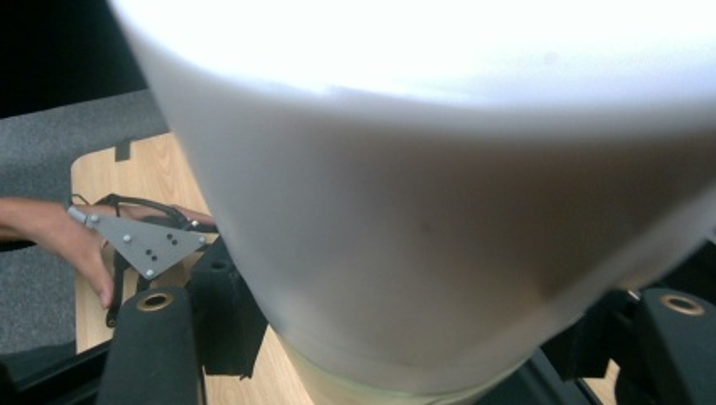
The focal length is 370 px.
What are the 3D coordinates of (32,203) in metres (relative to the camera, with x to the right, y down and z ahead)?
(-0.329, 0.001, 0.369)

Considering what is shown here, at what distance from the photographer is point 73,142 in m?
1.394

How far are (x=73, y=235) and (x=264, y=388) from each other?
241 millimetres

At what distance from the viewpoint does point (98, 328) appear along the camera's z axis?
0.398m

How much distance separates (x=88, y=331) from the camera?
0.396m

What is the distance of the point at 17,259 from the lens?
3.760 ft

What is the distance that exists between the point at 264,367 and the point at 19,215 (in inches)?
11.22

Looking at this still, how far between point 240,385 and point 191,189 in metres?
0.275

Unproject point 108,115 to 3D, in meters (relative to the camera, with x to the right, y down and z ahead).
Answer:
(-1.024, -0.357, 1.502)

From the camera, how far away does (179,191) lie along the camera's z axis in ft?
1.680

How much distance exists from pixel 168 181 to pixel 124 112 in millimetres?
1269

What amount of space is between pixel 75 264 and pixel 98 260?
2.2cm

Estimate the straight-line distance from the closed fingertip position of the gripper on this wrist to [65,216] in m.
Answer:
0.390

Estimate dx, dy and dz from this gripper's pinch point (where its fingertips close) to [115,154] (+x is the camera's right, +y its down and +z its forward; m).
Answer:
(-0.376, -0.079, 0.441)

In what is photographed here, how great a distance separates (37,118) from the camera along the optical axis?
146.8cm

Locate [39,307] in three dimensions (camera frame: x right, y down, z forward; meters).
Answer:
(-0.915, 0.305, 1.050)

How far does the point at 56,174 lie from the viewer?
4.249 ft

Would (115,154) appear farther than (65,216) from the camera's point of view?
Yes

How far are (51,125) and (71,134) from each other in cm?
11.0

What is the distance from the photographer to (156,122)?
1486 mm

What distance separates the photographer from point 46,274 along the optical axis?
1.117 m
